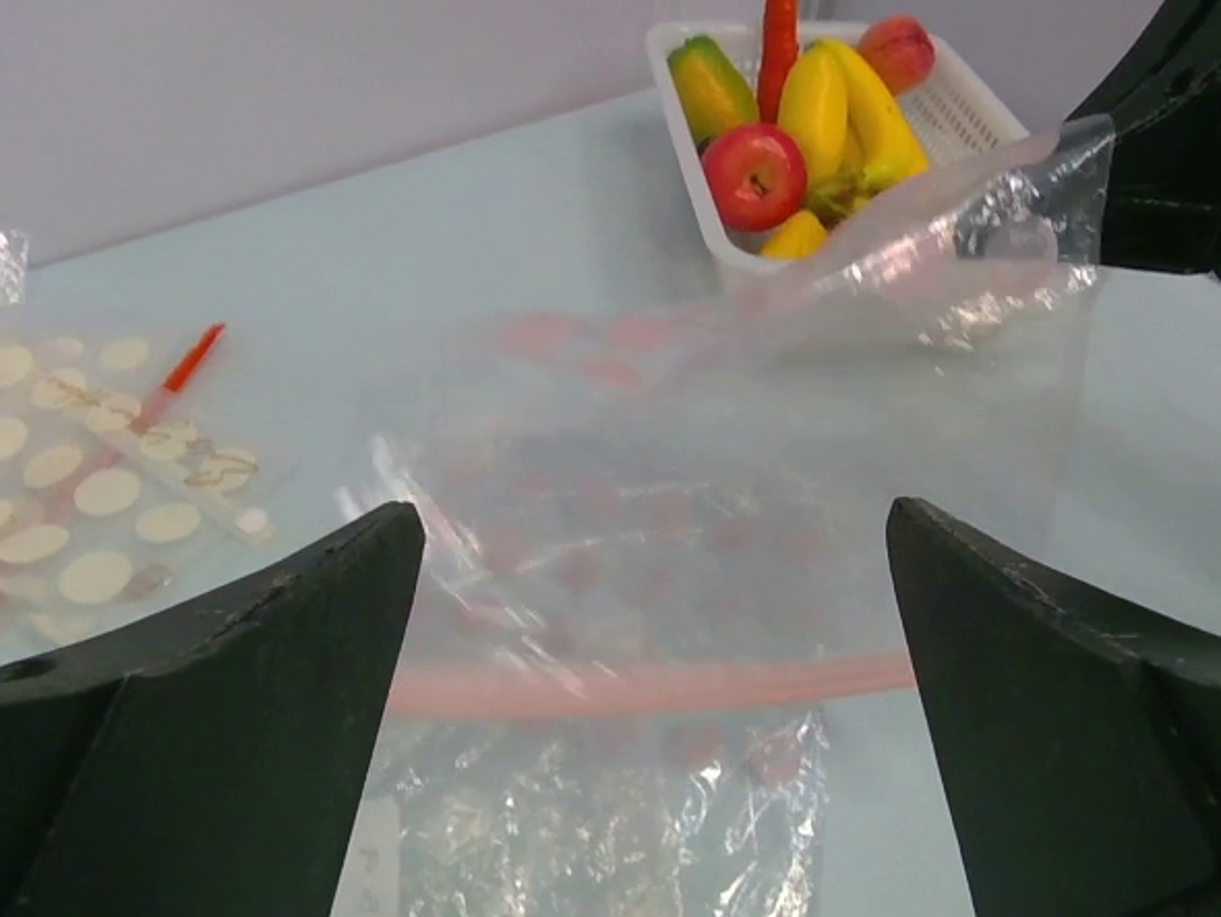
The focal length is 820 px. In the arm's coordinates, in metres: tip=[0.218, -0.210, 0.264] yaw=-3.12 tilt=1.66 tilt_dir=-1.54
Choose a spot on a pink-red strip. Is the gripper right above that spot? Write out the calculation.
Pink-red strip: pixel (654, 682)
Going straight down, the gripper lands at: (607, 878)
Offset right in the picture ≈ 0.019 m
Offset up in the picture ≈ 0.085 m
Picture right, in the arm's axes = (cos(yaw), sin(yaw)) = (cos(-3.12), sin(-3.12)) = (-1.000, -0.022)
Picture up, in the arm's axes = (-sin(yaw), cos(yaw)) = (0.022, -1.000)
Move = offset right · picture right + offset up · picture up = 0.019 · (-1.000, -0.022) + 0.085 · (0.022, -1.000) = (-0.017, -0.085) m
Target = tip + move = (0.218, -0.210) + (-0.017, -0.085) = (0.201, -0.295) m
Distance to move = √((-0.017)² + (-0.085)²) = 0.087 m
Lined up (within 0.02 m)? 0.087 ≥ 0.02, so no
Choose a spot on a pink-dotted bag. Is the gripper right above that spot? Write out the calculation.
Pink-dotted bag: pixel (677, 462)
Going straight down, the gripper lands at: (607, 878)
Offset right in the picture ≈ 0.032 m
Offset up in the picture ≈ 0.218 m
Picture right, in the arm's axes = (cos(yaw), sin(yaw)) = (cos(-3.12), sin(-3.12)) = (-1.000, -0.022)
Picture up, in the arm's axes = (-sin(yaw), cos(yaw)) = (0.022, -1.000)
Move = offset right · picture right + offset up · picture up = 0.032 · (-1.000, -0.022) + 0.218 · (0.022, -1.000) = (-0.027, -0.219) m
Target = tip + move = (0.218, -0.210) + (-0.027, -0.219) = (0.191, -0.429) m
Distance to move = √((-0.027)² + (-0.219)²) = 0.221 m
Lined up (within 0.02 m)? 0.221 ≥ 0.02, so no
